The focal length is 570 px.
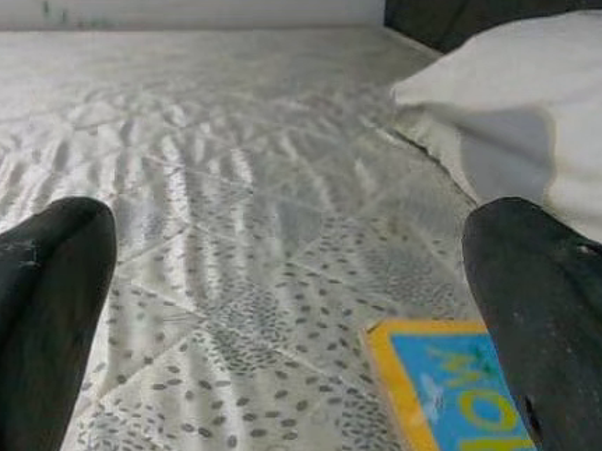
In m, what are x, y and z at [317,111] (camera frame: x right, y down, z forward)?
(0.023, -0.169, 0.827)

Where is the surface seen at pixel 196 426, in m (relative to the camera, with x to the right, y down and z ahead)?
(-0.059, 0.112, 0.316)

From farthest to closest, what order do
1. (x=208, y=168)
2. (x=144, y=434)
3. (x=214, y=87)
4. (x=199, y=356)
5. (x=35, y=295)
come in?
1. (x=214, y=87)
2. (x=208, y=168)
3. (x=199, y=356)
4. (x=144, y=434)
5. (x=35, y=295)

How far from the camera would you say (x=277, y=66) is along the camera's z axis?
105.2 centimetres

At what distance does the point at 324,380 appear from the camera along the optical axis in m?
0.356

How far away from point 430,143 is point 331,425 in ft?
1.384

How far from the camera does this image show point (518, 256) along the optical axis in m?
0.085

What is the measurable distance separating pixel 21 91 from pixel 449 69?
0.634 metres

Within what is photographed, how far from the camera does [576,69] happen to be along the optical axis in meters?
0.511

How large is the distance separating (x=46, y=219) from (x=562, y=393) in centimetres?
7.5

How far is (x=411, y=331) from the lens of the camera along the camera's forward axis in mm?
400

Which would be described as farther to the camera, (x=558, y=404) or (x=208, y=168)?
(x=208, y=168)

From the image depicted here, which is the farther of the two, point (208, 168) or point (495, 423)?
point (208, 168)

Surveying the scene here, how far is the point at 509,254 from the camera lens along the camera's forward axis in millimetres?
88

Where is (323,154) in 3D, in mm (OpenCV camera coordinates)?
(26, -86, 684)

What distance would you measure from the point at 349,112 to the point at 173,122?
25.7cm

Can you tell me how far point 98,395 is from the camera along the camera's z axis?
32.9cm

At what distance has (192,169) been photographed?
2.031 ft

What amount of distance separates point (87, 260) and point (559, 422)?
2.80 inches

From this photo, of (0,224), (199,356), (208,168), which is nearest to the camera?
(199,356)

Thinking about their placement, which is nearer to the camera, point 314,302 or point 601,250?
point 601,250

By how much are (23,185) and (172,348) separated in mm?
308

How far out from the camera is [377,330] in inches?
15.76
